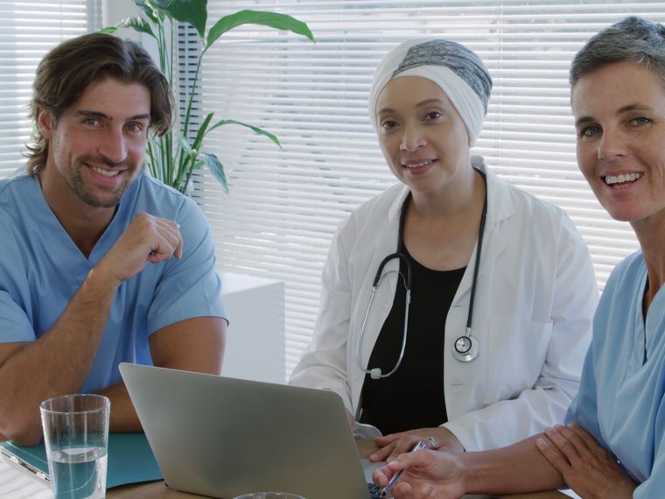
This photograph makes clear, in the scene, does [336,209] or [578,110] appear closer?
[578,110]

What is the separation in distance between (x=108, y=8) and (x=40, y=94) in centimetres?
180

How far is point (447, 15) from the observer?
331 centimetres

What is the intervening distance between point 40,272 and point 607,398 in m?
1.31

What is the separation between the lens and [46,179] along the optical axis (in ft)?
7.18

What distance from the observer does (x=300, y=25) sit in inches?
130

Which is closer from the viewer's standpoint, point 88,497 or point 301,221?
point 88,497

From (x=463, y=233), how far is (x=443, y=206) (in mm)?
86

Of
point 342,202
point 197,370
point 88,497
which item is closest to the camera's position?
point 88,497

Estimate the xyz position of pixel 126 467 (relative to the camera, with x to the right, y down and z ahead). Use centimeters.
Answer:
(-36, 38, 158)

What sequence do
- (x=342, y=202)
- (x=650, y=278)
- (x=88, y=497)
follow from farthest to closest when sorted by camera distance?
(x=342, y=202)
(x=650, y=278)
(x=88, y=497)

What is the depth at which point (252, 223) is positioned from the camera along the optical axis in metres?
4.05

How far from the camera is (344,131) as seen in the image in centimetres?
369

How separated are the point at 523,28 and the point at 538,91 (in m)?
0.23

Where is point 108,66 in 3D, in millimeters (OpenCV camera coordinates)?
(-526, -431, 2117)

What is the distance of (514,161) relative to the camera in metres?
3.19

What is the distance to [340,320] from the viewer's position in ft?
7.23

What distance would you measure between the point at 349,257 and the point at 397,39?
150 centimetres

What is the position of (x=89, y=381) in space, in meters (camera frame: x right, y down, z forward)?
(-0.57, 0.31, 2.14)

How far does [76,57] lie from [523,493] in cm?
141

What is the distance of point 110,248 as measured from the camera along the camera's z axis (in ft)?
7.14

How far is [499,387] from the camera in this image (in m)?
1.99
